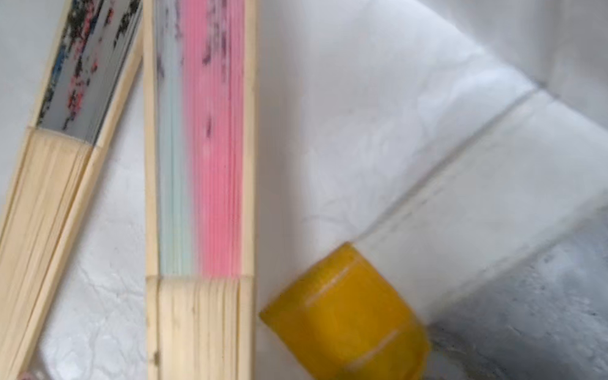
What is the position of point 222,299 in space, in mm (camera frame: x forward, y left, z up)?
(81, 17, -21)

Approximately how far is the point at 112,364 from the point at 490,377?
15.1 centimetres

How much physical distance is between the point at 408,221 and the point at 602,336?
90mm

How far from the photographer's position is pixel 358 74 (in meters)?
0.21

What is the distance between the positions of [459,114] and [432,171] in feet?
0.10

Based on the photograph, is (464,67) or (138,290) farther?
(464,67)

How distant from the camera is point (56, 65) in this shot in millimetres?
158

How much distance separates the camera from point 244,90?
8.9 cm

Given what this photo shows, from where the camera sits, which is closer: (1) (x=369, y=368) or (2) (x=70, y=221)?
(2) (x=70, y=221)

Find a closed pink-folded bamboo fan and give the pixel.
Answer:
[205,116]

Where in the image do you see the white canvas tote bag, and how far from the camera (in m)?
(364,85), 0.212 m

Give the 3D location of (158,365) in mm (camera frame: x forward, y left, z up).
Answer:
(80, 31, -34)

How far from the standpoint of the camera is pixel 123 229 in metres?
0.16

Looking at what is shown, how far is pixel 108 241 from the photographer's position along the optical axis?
0.501 ft

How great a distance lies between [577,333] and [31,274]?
0.23m

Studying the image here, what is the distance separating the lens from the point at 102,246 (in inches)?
5.96

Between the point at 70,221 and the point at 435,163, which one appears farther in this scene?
the point at 435,163

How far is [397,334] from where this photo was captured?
0.586ft

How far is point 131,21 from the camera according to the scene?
0.17 metres
